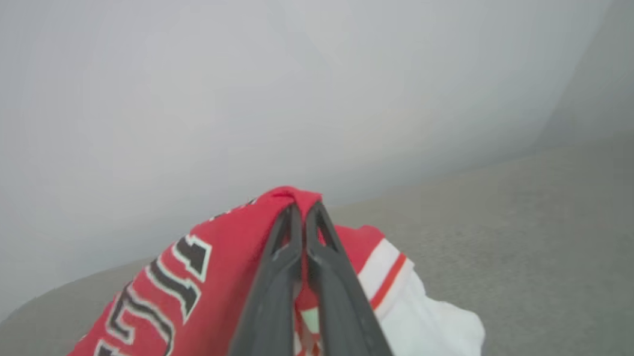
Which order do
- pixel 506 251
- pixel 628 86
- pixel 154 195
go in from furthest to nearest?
pixel 628 86 → pixel 154 195 → pixel 506 251

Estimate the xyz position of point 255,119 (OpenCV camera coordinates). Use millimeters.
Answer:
(-96, -90, 452)

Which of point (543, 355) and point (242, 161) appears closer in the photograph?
point (543, 355)

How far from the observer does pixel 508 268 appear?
35.3 cm

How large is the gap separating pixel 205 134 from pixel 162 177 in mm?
109

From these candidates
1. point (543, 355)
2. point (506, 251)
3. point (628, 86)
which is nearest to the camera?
point (543, 355)

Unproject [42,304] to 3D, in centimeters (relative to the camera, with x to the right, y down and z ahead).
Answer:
(-32.5, 15.1, 33.2)

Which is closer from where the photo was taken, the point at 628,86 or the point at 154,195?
the point at 154,195

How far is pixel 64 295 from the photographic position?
0.341 meters

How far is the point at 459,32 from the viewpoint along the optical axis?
0.436m

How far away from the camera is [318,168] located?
55.1 centimetres

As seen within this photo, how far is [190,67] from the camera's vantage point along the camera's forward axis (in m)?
0.367

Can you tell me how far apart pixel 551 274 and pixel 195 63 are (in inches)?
19.56

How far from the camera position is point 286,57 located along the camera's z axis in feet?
1.286

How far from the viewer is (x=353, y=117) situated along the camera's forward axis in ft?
1.628

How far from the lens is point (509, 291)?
33.1 centimetres

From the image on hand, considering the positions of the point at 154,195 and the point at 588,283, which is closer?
the point at 588,283

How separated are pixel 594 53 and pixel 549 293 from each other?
49.3cm

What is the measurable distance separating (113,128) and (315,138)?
11.97 inches

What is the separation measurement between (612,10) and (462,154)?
34.5 cm

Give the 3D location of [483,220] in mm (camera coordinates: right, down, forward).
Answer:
(227, 57, 416)

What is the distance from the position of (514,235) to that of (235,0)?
0.453 metres

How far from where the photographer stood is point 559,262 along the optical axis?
36.2 cm
